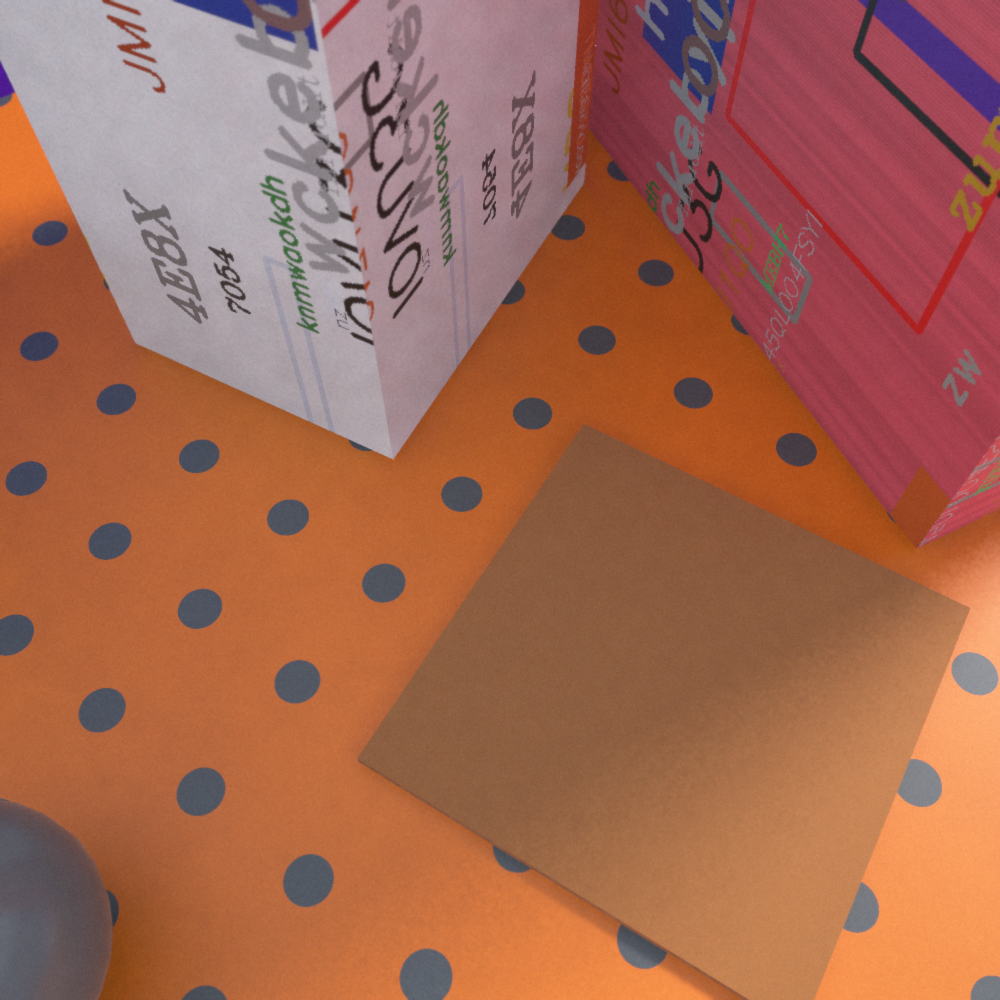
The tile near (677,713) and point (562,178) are 13 cm apart.
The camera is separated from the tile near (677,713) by 19 cm.
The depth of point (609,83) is 25 cm.
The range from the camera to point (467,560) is 20 cm.
